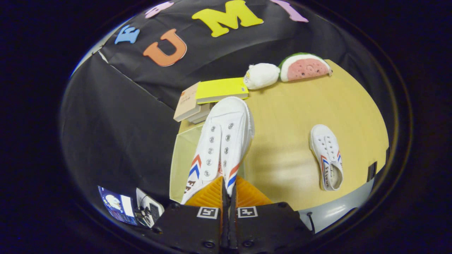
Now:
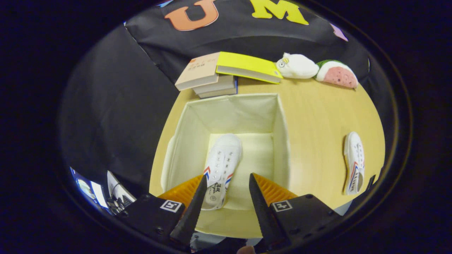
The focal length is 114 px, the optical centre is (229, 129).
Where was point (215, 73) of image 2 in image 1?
[197, 105]
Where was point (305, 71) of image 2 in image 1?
[265, 79]
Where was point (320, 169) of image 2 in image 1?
[283, 164]
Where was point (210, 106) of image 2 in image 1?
[190, 133]
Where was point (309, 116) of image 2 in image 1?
[274, 119]
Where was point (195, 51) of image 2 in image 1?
[184, 82]
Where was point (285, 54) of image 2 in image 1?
[250, 66]
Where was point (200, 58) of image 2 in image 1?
[187, 90]
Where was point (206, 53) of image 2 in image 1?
[192, 83]
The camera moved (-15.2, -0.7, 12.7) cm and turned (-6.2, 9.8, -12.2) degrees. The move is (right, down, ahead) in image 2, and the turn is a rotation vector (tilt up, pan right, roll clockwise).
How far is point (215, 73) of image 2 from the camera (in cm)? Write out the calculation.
In image 1: (197, 105)
Lens distortion: too large to triangulate
Depth by eye ≈ 32.4 cm
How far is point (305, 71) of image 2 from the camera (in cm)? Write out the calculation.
In image 1: (265, 79)
Lens distortion: too large to triangulate
Depth by eye ≈ 30.1 cm
